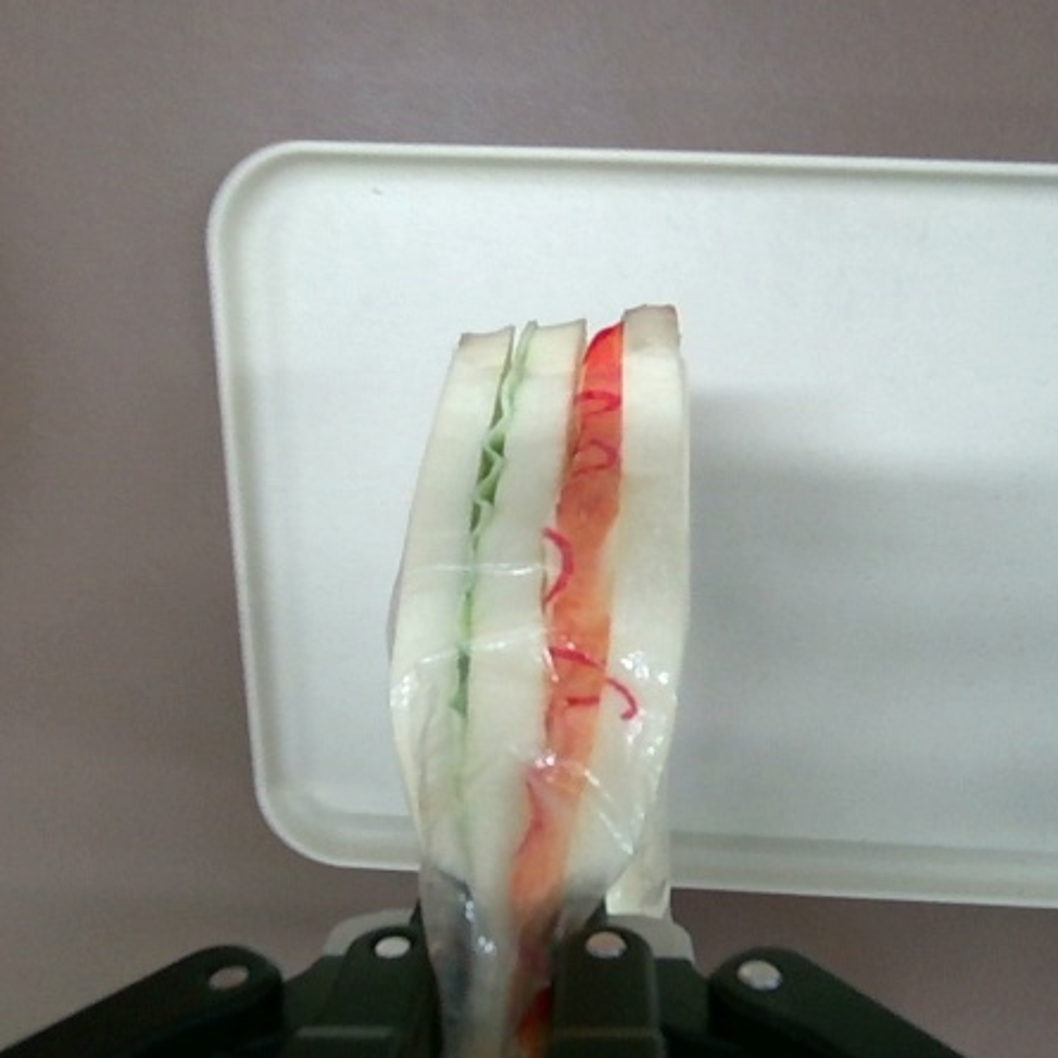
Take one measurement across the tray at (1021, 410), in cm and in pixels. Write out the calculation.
Real size ≈ 27.2 cm
Opposite edges: (761, 890), (785, 158)
Apparent size = √((785 - 761)² + (890 - 158)²) = 732 px
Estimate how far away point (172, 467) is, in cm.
33.6
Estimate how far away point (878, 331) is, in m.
0.308
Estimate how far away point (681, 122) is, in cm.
29.3
